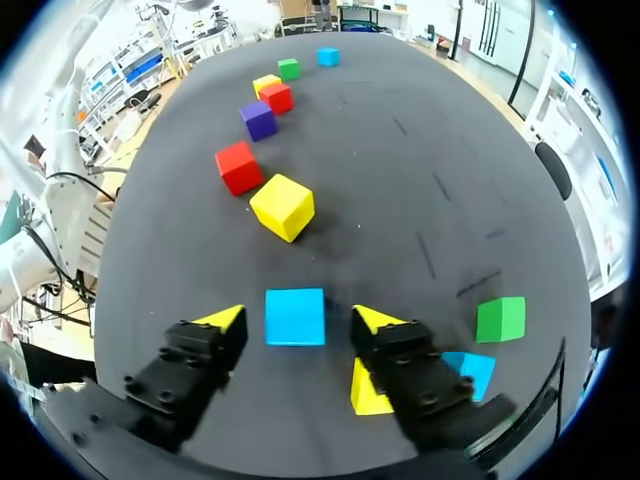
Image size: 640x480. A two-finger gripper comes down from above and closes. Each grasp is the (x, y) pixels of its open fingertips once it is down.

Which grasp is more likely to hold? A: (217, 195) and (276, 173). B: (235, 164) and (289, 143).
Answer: A

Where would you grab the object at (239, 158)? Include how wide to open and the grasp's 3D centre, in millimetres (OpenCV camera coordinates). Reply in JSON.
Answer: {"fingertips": [[217, 187], [268, 161]], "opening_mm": 51, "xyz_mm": [-57, -52, 177]}

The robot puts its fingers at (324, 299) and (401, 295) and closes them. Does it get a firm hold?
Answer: No

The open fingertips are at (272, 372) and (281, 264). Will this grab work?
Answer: Yes

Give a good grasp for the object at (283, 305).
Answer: [[259, 318], [343, 318]]

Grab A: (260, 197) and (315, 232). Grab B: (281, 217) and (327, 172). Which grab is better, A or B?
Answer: A

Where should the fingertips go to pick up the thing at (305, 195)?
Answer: [[254, 189], [323, 246]]

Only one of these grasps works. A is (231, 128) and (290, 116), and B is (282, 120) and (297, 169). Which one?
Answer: A

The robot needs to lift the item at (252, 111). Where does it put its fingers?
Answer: [[238, 135], [281, 117]]

